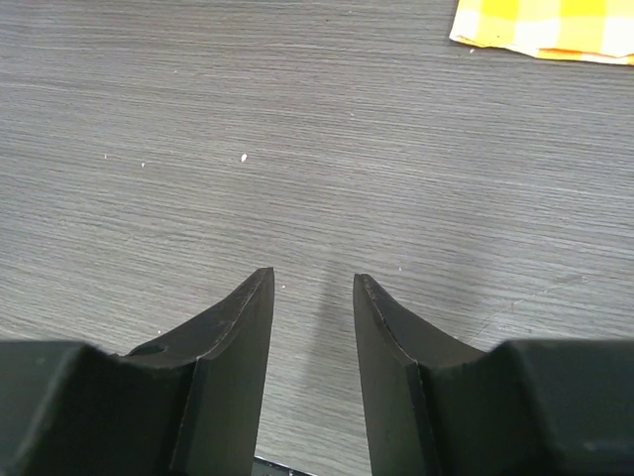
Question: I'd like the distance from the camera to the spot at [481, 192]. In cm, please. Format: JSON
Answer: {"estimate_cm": 24.3}

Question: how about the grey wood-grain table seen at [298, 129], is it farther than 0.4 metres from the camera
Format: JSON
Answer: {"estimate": false}

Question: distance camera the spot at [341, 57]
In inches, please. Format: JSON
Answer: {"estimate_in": 10.9}

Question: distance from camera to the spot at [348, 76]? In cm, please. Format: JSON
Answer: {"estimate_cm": 27.4}

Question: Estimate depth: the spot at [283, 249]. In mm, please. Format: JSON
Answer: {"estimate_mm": 259}

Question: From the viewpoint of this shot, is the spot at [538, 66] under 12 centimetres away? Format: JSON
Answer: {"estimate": false}

